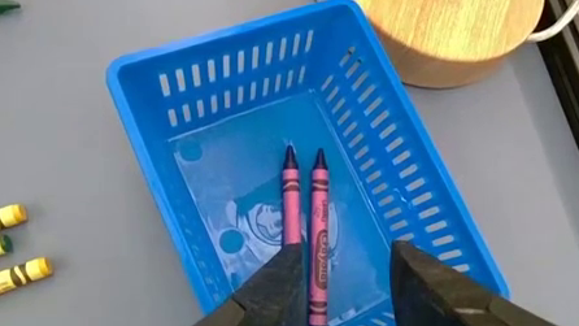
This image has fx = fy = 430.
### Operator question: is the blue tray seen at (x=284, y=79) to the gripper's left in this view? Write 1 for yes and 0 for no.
1

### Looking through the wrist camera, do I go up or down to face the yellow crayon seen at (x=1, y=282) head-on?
Down

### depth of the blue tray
21.8 cm

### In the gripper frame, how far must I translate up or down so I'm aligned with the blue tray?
3.5 cm up

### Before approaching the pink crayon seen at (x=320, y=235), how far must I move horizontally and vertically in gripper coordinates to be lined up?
0.3 cm left / 3.6 cm down

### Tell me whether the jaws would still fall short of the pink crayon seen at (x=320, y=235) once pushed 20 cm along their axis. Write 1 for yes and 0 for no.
0

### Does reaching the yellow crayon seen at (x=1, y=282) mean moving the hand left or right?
Left

